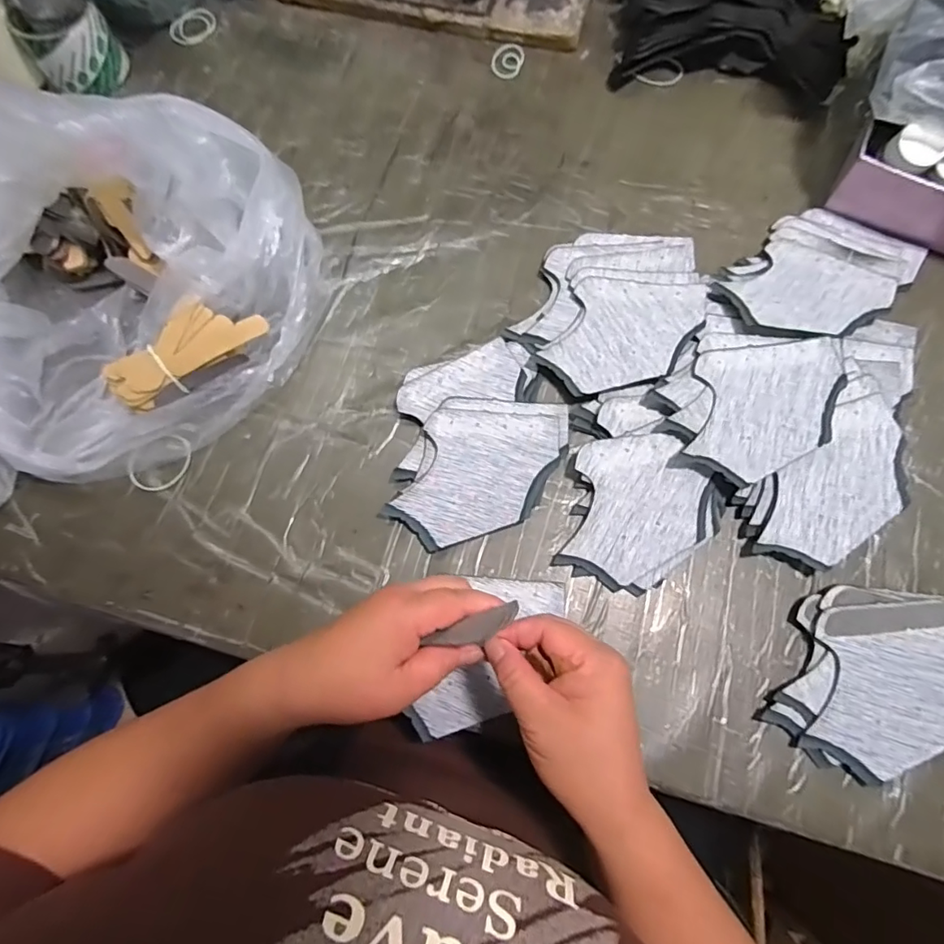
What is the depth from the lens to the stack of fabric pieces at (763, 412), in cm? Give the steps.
Edge pixels: (694, 373), (843, 373)
Real span across the view ≈ 11.7 cm
Span in the image = 843 - 694 = 149 px
Focal length ≈ 530 px
Distance = focal length * real span / span in the image = 530 * 11.7 / 149 = 41.6 cm
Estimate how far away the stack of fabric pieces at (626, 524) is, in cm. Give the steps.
Edge pixels: (553, 563), (714, 484)
Real span across the view ≈ 13.7 cm
Span in the image = sqrt((714 - 553)^2 + (563 - 484)^2) = 179 px
Distance = focal length * real span / span in the image = 530 * 13.7 / 179 = 40.6 cm
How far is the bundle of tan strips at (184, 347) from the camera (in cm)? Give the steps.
Edge pixels: (124, 405), (259, 314)
Real span across the view ≈ 13.5 cm
Span in the image = sqrt((259 - 124)^2 + (405 - 314)^2) = 163 px
Distance = focal length * real span / span in the image = 530 * 13.5 / 163 = 43.9 cm
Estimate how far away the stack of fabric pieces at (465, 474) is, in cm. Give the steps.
Edge pixels: (385, 511), (567, 408)
Real span across the view ≈ 16.6 cm
Span in the image = sqrt((567 - 385)^2 + (511 - 408)^2) = 209 px
Distance = focal length * real span / span in the image = 530 * 16.6 / 209 = 42.1 cm
